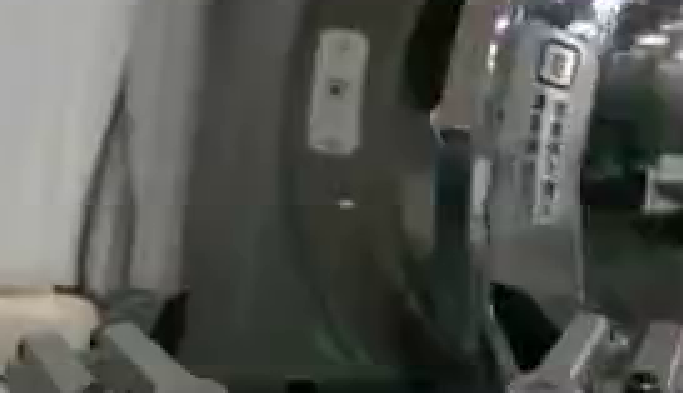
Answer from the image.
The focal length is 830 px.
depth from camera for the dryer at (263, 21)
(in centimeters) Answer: 52.1 cm
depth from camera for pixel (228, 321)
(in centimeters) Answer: 54.6 cm
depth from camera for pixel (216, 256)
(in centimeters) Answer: 53.6 cm
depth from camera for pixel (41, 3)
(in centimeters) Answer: 94.3 cm
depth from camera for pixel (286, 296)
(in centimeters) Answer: 55.9 cm
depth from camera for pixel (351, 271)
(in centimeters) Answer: 57.1 cm
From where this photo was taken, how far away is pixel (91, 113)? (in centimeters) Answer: 97.4 cm
